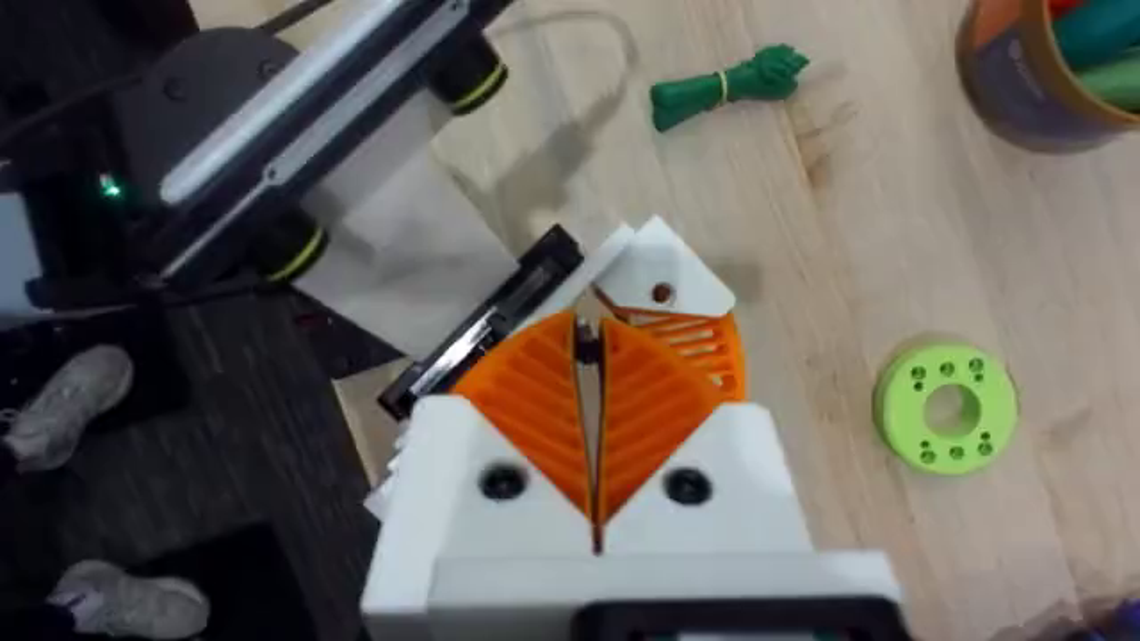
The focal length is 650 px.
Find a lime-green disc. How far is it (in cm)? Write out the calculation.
Position in the image: (955, 446)
Endpoints: (875, 409), (1017, 409)
Size in the image = 1017 - 875 = 142 px
Physical size ≈ 9.2 cm
Distance = focal length × physical size / size in the image = 650 × 9.2 / 142 = 42.1 cm
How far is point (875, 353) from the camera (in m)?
0.449
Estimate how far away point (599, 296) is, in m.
0.277
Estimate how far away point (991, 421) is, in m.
0.431
